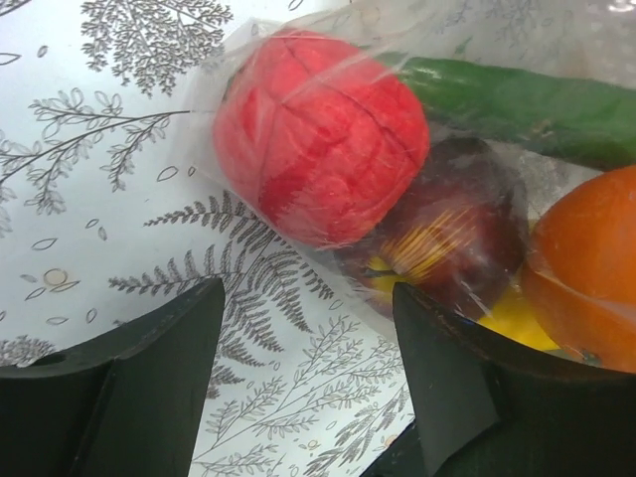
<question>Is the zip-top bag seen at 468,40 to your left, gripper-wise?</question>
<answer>No.</answer>
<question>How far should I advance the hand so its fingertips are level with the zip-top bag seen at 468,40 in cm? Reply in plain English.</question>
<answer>About 10.7 cm, forward only.</answer>
